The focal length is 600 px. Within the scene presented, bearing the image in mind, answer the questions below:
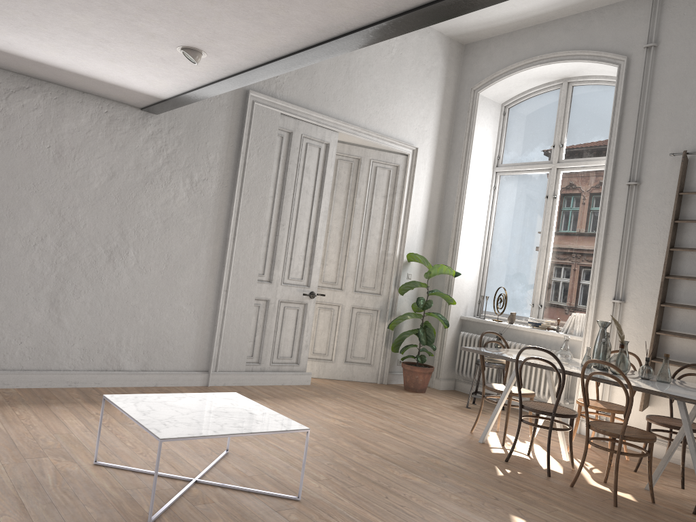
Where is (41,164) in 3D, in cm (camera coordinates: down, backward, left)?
(-82, -485, 246)

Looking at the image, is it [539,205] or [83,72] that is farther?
[539,205]

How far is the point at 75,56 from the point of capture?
403 centimetres

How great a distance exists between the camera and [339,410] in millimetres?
5608

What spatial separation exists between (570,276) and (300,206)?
124 inches

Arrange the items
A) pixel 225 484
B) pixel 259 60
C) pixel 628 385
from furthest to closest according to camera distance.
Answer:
1. pixel 628 385
2. pixel 259 60
3. pixel 225 484

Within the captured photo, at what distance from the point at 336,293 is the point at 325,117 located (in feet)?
6.68

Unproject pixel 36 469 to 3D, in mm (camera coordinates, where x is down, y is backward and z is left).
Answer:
(1085, -3219, 1664)

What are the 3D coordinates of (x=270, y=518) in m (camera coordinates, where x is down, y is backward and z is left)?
(1.26, -3.00, 0.39)

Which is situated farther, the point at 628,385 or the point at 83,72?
the point at 83,72

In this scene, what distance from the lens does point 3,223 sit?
4.71 metres

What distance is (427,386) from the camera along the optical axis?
762cm

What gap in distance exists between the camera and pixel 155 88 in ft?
15.0

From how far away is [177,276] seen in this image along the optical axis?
18.5 ft

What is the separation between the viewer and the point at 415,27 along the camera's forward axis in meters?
2.83

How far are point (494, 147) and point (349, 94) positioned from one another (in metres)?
2.20

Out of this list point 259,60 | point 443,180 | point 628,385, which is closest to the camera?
point 259,60

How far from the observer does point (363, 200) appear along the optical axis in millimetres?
7231

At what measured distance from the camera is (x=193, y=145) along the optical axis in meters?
5.64

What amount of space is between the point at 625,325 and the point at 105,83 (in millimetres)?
5082

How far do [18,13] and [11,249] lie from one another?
204 centimetres

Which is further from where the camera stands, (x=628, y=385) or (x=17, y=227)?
(x=17, y=227)

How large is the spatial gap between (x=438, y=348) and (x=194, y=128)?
3.96 m
